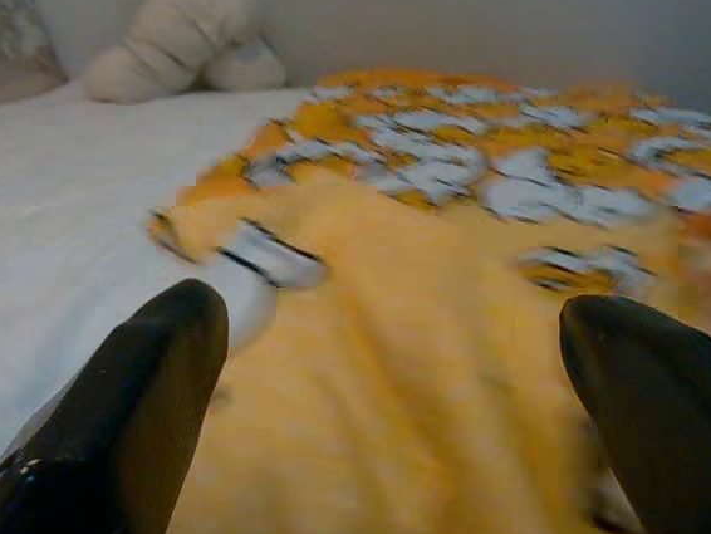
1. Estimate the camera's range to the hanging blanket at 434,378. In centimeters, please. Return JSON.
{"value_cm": 26.0}
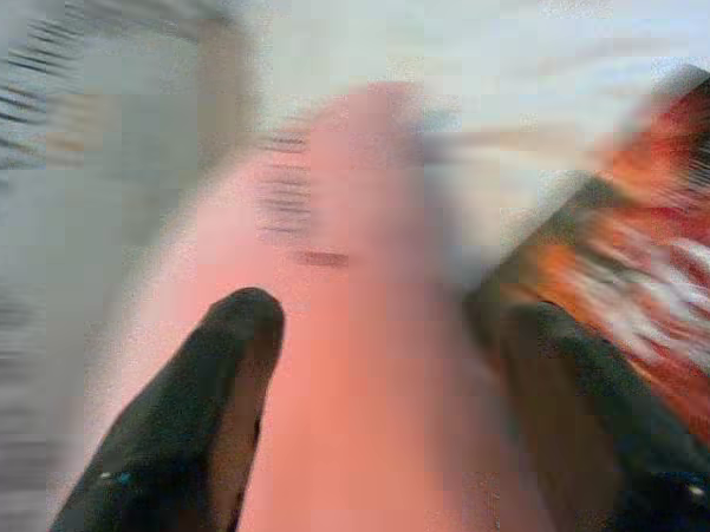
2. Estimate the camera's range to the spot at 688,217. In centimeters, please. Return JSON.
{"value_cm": 16.9}
